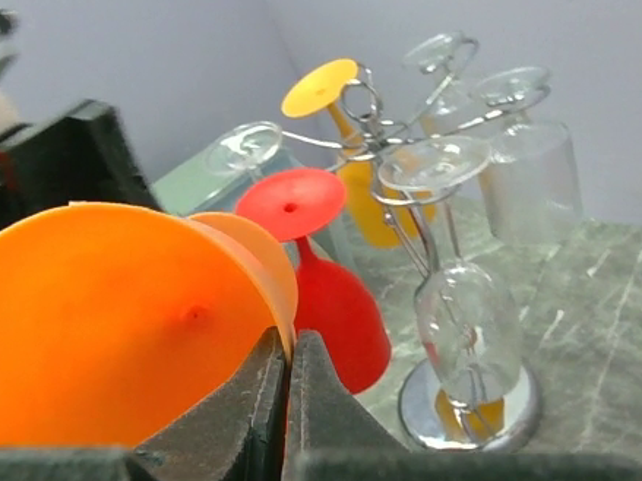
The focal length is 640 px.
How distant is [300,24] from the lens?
0.979 metres

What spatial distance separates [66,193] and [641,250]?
652mm

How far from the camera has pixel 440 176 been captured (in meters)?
0.379

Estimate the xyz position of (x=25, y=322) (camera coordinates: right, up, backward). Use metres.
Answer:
(-0.073, -0.020, -0.155)

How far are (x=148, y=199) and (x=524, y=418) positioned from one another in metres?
0.446

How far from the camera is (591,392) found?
61.1 cm

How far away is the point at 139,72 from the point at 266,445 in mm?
875

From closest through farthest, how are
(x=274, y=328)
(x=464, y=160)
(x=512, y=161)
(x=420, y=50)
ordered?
(x=274, y=328) < (x=464, y=160) < (x=512, y=161) < (x=420, y=50)

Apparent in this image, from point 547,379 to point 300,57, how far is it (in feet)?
2.104

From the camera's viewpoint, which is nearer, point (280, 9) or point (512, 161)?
point (512, 161)

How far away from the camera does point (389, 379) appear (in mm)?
724

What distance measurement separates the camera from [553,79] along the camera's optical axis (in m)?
0.733

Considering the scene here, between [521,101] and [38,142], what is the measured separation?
302 millimetres

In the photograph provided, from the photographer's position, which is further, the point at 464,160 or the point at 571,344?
the point at 571,344

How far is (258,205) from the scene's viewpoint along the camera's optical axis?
0.427m

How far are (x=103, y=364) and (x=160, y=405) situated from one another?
0.061ft

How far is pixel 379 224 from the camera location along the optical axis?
0.606 metres

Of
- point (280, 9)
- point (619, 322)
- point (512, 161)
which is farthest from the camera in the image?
point (280, 9)

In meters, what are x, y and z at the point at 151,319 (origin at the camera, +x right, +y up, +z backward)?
(-0.046, -0.021, -0.169)

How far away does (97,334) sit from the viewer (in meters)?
0.165

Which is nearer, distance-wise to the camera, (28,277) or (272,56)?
(28,277)

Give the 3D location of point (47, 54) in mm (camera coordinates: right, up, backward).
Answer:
(-343, 233, -799)

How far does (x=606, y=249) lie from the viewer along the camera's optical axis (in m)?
0.756
